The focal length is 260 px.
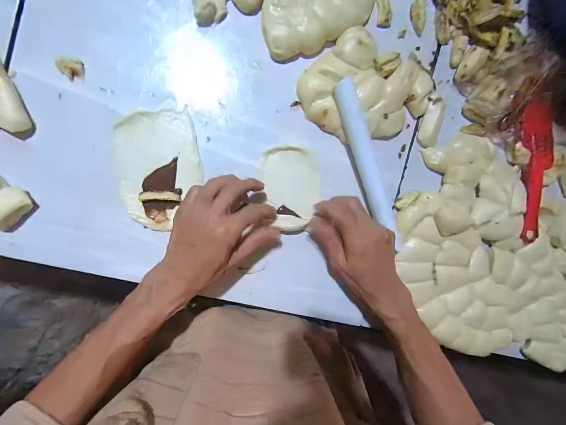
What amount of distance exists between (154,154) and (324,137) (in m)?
0.217

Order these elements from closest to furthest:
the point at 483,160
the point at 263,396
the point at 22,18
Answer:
the point at 263,396
the point at 22,18
the point at 483,160

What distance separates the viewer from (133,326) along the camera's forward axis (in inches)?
10.15

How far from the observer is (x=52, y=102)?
31.8cm

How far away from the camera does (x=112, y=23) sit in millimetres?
310

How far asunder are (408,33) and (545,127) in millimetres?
240

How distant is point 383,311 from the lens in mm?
305

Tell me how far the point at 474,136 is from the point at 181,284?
42.9 cm

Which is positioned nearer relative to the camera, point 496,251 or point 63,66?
point 63,66

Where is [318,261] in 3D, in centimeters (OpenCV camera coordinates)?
(5.2, 7.4, 39.3)

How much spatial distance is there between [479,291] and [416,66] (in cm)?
33.4

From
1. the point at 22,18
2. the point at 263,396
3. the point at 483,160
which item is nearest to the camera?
the point at 263,396

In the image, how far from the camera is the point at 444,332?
38.6 centimetres

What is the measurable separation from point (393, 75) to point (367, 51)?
0.153ft

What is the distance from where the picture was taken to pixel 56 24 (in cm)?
29.8

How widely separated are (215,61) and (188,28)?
0.157ft

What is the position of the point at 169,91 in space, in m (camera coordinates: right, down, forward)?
(-0.140, -0.149, 0.325)

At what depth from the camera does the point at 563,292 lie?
416 millimetres

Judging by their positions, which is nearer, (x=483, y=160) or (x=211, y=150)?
(x=211, y=150)

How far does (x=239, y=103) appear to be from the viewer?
33.8 centimetres

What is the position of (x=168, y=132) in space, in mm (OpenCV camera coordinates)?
(-141, -98, 324)

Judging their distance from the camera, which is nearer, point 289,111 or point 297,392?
point 297,392

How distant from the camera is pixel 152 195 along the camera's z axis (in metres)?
0.324
